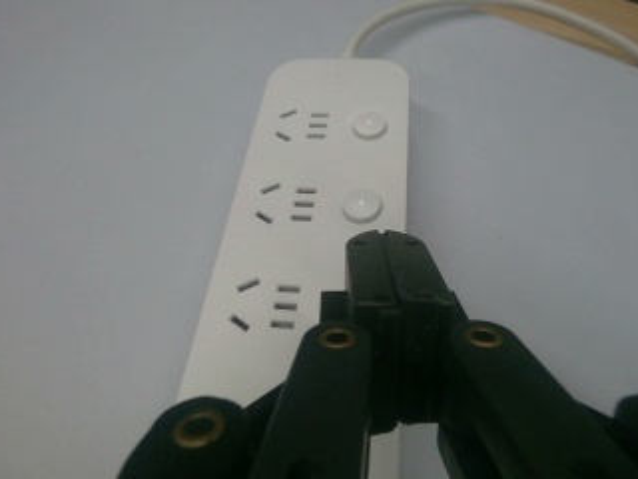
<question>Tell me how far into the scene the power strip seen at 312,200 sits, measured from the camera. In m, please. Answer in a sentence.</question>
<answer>The scene depth at the power strip seen at 312,200 is 0.168 metres.</answer>
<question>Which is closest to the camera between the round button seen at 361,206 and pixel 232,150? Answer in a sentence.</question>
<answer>Of the round button seen at 361,206 and pixel 232,150, the camera is closer to the round button seen at 361,206.</answer>
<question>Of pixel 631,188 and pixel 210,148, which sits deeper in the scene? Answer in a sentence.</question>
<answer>Given pixel 631,188 and pixel 210,148, the farther one from the lens is pixel 210,148.</answer>
